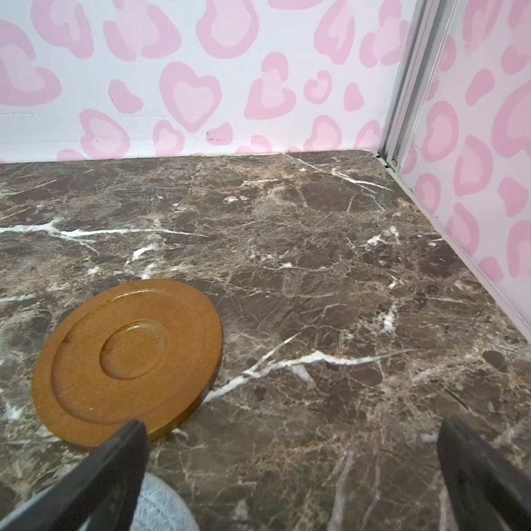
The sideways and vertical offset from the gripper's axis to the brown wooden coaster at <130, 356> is 10 cm to the left and 5 cm down.
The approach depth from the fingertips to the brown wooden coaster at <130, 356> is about 9 cm.
